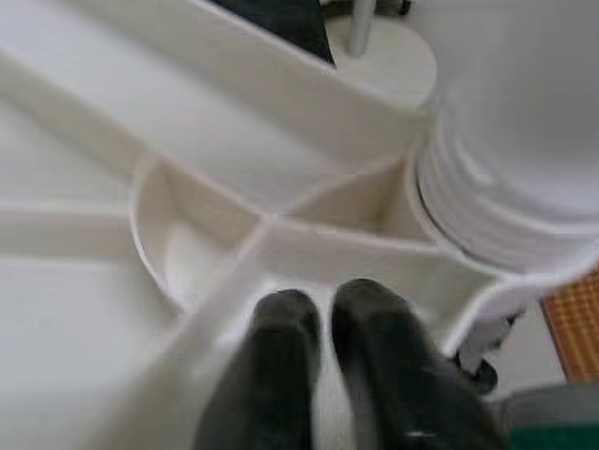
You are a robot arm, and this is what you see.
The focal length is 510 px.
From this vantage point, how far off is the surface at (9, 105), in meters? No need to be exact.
0.17m or so.
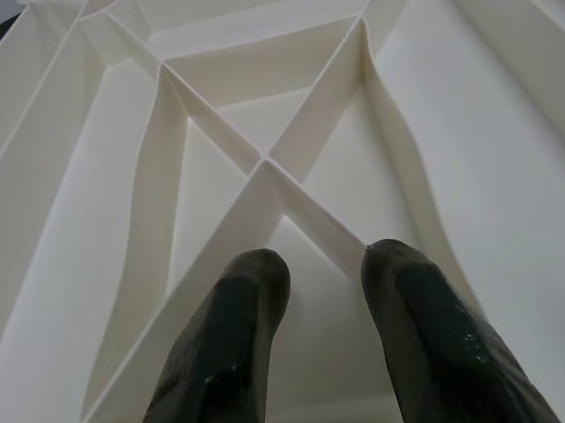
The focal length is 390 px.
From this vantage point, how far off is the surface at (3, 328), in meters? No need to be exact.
0.14m or so.
